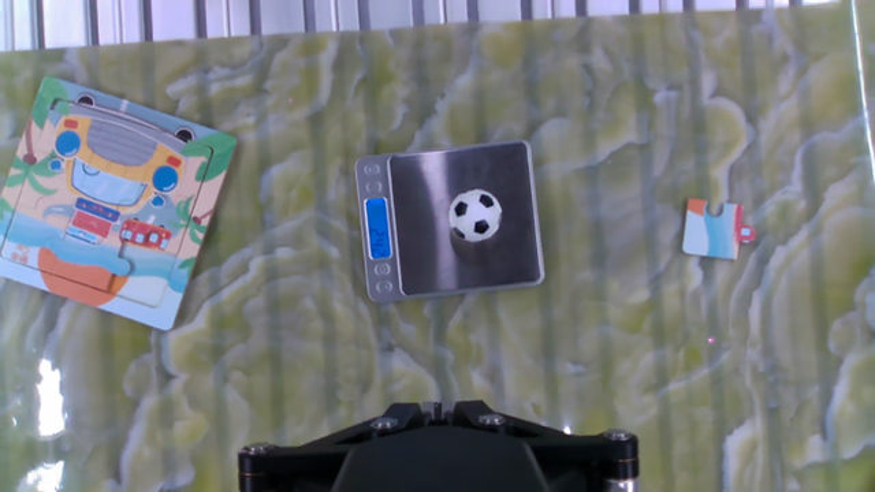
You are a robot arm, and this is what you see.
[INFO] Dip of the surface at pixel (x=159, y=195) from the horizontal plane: 1 degree
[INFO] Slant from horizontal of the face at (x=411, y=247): 2 degrees
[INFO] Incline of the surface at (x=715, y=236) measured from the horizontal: 1 degree
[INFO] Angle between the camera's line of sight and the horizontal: 88 degrees
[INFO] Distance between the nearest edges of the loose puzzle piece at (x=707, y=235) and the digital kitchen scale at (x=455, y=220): 4 inches
